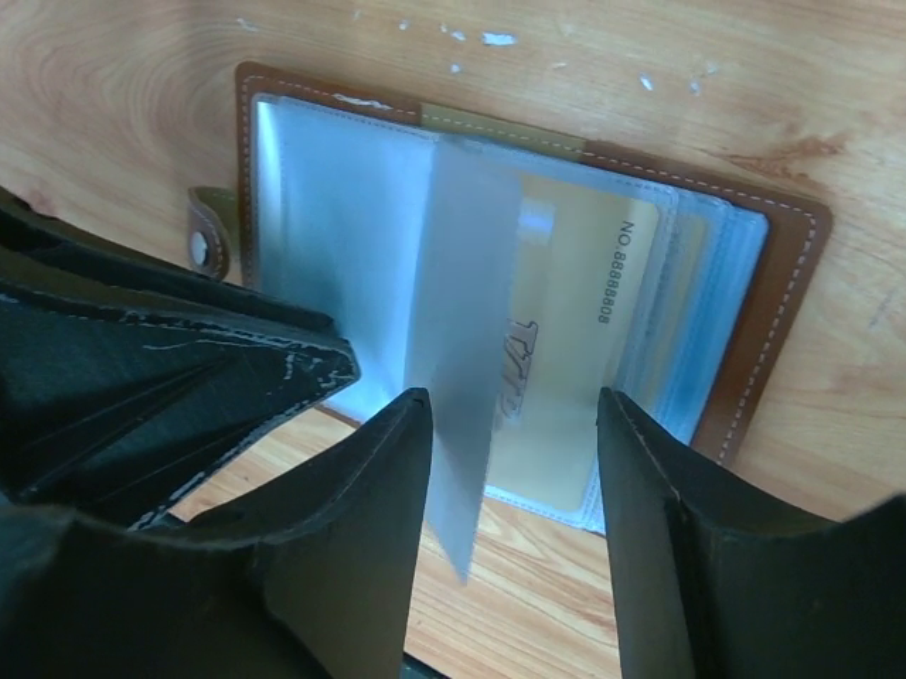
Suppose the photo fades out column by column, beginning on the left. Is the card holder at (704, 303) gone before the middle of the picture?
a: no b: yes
a
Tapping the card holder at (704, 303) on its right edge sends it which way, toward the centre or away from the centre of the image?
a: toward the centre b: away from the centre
a
